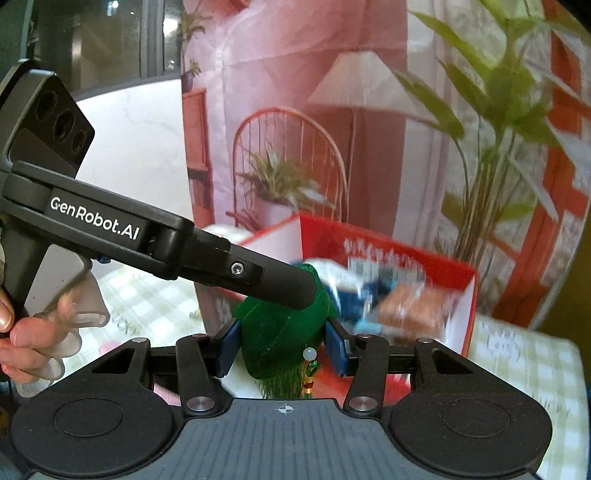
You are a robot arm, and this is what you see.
**What's the depth to point <239, 168>? Give it in centimetres. Round it. Format: JSON**
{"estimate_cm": 81}

**Okay, point <438, 431> versus point <106, 362>: which one's closer to the camera? Format: JSON**
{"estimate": "point <438, 431>"}

**which one closer to camera, point <241, 180> or point <489, 204>? Format: JSON**
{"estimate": "point <489, 204>"}

